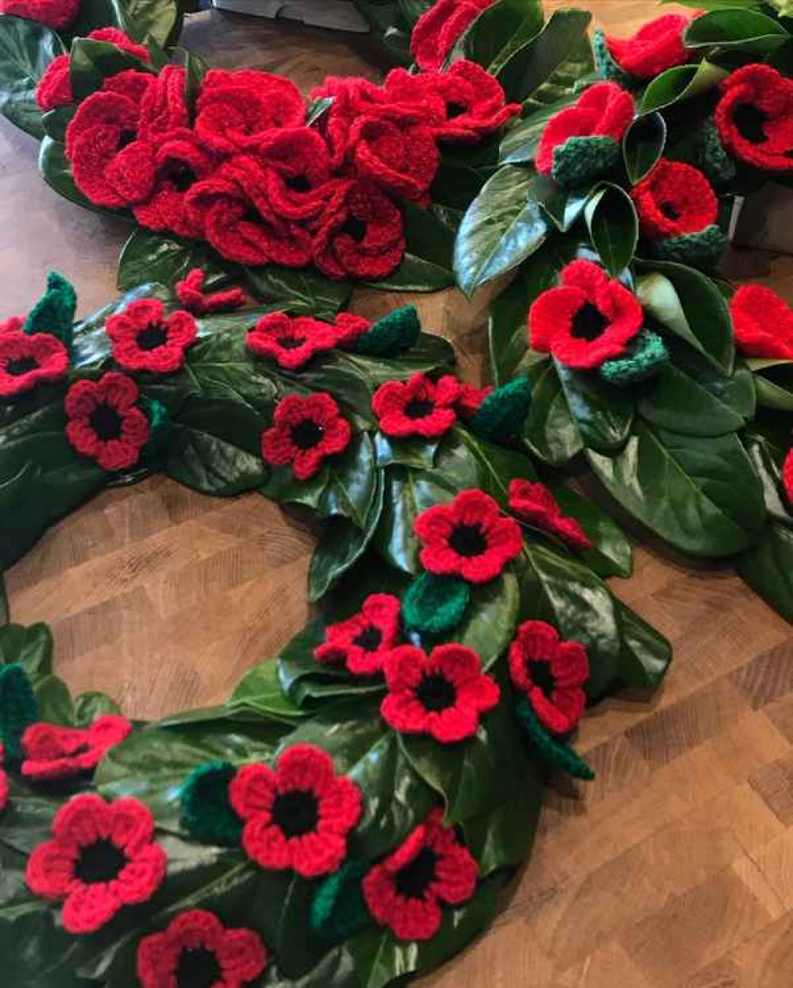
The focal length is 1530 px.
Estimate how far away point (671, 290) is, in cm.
80.2
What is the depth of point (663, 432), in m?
0.806
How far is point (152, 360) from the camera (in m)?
0.843
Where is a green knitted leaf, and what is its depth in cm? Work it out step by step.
Location: (210, 805)
Edge pixels: (205, 763), (216, 843)
Apparent span = sqrt((216 - 205)^2 + (843 - 763)^2) = 81 px
Actual span: about 3.5 cm
Distance from the camera = focal length * actual span / apparent span = 1530 * 3.5 / 81 = 66.1 cm
